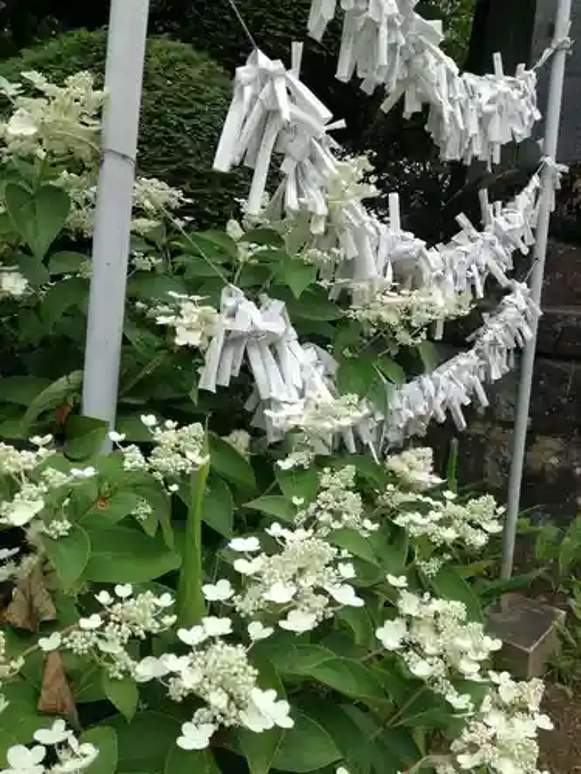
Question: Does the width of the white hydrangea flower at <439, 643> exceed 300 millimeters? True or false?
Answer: false

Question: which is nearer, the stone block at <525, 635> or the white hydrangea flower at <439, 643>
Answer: It's the white hydrangea flower.

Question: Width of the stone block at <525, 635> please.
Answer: Best guess: 17.5 centimeters.

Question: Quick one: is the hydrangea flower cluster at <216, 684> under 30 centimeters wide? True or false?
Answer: true

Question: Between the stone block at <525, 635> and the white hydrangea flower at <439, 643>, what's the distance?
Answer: ~133.6 centimeters

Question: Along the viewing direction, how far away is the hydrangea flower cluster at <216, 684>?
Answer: About 141.4 centimeters.

